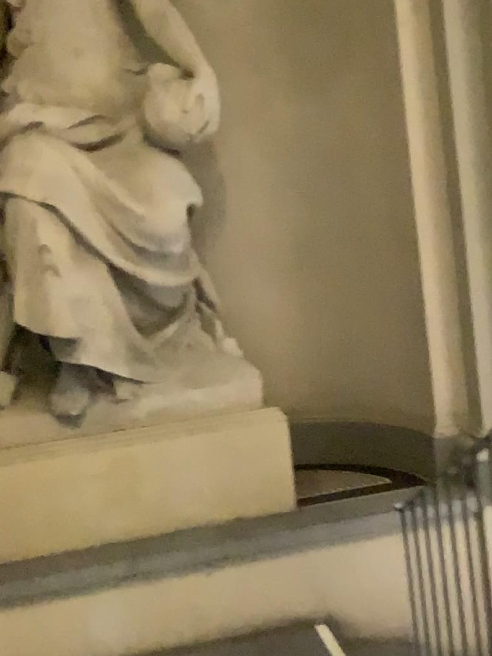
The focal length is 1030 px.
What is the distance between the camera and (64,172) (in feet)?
15.0

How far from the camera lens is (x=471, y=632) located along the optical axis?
261 centimetres

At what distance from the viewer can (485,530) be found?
2440mm

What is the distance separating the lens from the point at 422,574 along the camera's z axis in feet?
10.1

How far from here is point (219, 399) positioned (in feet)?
16.3

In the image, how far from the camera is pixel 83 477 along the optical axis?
4.79 meters

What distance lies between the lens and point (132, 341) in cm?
489

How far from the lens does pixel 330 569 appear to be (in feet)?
15.9

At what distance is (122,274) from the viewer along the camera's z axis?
480 cm
